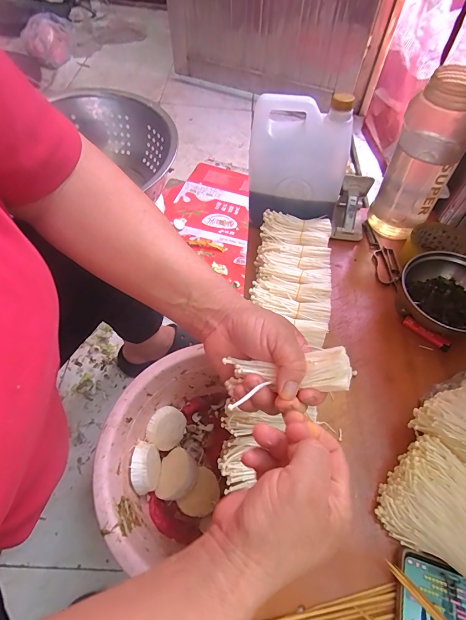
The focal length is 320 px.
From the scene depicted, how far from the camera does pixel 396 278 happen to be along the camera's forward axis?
22.13 inches

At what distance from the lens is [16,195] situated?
0.905 ft

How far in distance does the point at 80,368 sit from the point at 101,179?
59.2cm

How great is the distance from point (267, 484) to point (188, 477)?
0.456 meters

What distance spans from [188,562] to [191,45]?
184.8 centimetres

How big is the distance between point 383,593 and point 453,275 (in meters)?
0.464

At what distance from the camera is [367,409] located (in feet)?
1.430

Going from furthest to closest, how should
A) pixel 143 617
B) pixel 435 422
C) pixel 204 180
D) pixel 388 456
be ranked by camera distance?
pixel 204 180, pixel 388 456, pixel 435 422, pixel 143 617

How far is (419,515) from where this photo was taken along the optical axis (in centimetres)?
32.6

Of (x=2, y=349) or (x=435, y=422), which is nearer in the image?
(x=2, y=349)

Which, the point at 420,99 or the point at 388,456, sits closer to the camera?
the point at 388,456

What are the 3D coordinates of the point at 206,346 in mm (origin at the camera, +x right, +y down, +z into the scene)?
(-24, 34, 298)

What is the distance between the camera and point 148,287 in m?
0.304

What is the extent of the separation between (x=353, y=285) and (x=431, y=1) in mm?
1499

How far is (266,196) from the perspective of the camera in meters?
0.582

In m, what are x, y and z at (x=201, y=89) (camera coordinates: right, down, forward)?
(-0.142, -1.023, 1.560)

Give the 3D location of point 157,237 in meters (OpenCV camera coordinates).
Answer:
(-0.068, -0.065, 0.301)

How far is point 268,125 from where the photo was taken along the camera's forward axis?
20.47 inches

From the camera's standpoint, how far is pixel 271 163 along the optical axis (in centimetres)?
54.7

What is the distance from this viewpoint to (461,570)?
0.990ft

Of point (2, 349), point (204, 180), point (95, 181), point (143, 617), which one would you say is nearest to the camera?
point (143, 617)

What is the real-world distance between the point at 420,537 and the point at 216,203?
3.403 ft

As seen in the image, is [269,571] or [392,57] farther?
[392,57]
